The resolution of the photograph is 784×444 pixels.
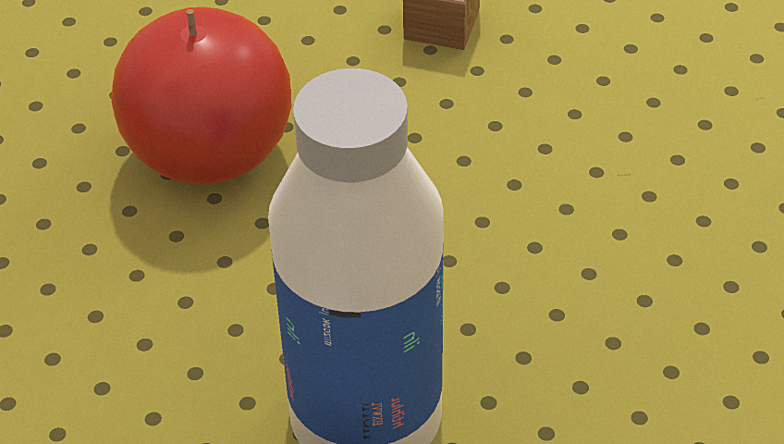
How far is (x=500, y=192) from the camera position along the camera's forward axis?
1.981ft

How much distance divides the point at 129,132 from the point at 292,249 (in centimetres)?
14.4

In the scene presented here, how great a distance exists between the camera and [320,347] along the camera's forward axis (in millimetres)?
480

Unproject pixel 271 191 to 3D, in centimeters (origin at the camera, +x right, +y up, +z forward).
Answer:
(-4.4, 1.1, 60.7)

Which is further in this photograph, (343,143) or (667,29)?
(667,29)

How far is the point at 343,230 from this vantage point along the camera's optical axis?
0.45 meters

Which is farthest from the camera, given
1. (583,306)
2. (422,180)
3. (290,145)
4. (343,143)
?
(290,145)

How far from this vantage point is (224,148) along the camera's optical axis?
57.5 cm

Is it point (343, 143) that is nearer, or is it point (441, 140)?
point (343, 143)

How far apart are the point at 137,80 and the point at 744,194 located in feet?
0.72

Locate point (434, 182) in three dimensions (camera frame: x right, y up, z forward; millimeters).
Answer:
(16, 14, 608)

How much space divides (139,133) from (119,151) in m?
0.05

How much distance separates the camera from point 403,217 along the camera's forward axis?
0.45 meters

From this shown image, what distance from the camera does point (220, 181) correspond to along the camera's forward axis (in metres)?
0.59

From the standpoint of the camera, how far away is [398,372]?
49.0cm

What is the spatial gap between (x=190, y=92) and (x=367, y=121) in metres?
0.15

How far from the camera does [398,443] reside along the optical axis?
1.696ft
